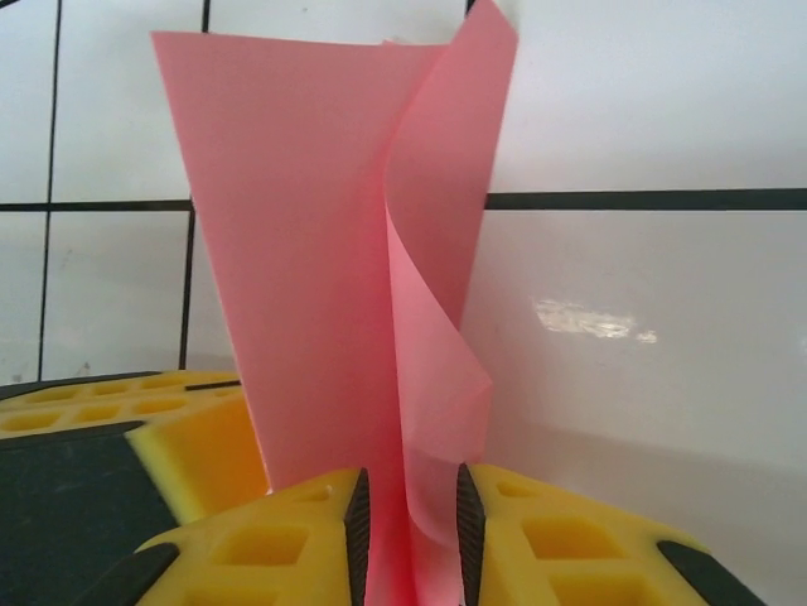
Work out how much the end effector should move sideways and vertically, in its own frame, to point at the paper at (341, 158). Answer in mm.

It's 15 millimetres left and 55 millimetres up.

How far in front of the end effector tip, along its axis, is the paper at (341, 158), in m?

I'd say 0.034 metres.

